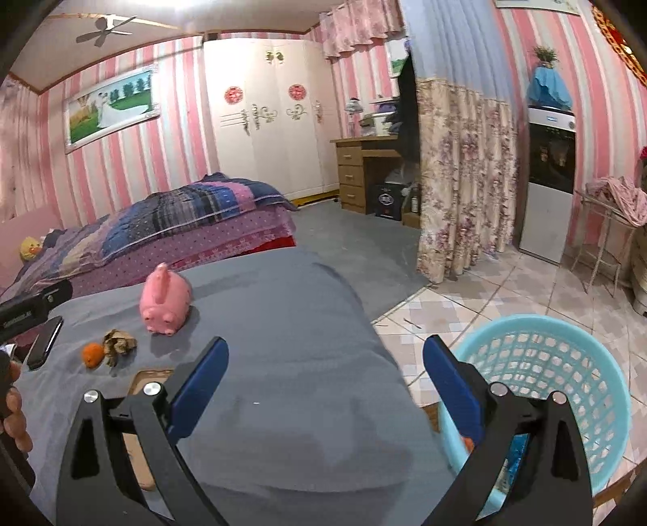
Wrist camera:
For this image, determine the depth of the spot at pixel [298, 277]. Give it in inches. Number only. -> 15.4
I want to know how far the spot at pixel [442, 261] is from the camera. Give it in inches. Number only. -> 41.9
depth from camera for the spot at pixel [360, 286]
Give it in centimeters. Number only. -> 127.7
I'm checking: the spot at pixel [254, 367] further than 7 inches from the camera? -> yes
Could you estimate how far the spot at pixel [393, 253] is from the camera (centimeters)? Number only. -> 155.4
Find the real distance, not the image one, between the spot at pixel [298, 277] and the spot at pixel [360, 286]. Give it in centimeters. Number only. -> 91.9
